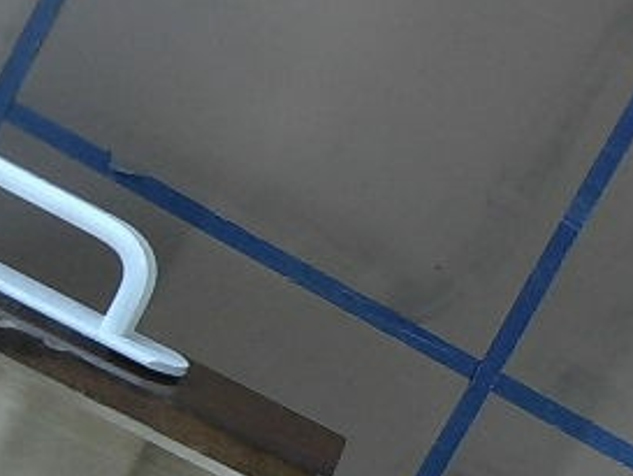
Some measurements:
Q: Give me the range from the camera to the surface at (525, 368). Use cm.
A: ~46.7 centimeters
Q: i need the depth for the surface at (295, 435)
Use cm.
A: ~33.3 centimeters
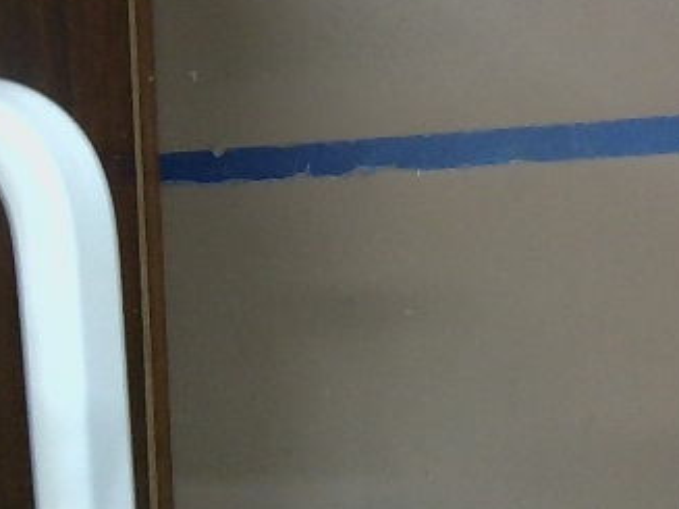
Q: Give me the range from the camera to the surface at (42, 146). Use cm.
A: ~11.6 centimeters
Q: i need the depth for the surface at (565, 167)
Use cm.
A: ~25.4 centimeters
